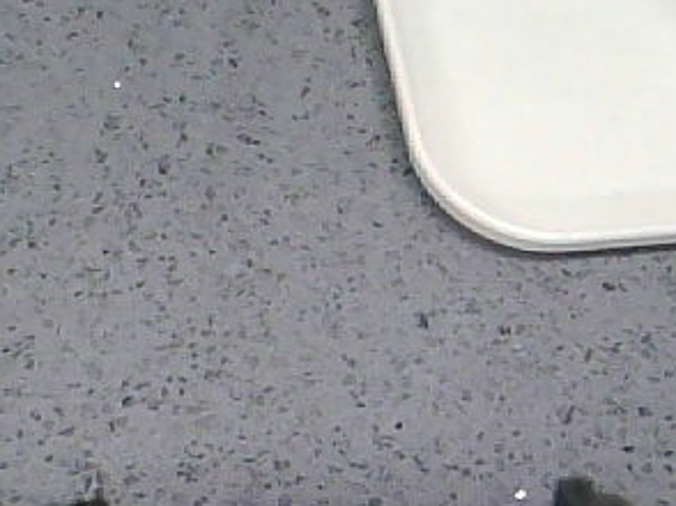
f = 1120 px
- Distance (the surface at (283, 100), the surface at (279, 382)): 7.9 cm
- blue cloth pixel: not in view
- sensor-to-surface at (546, 332) distance: 27.4 cm
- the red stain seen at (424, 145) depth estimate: not in frame
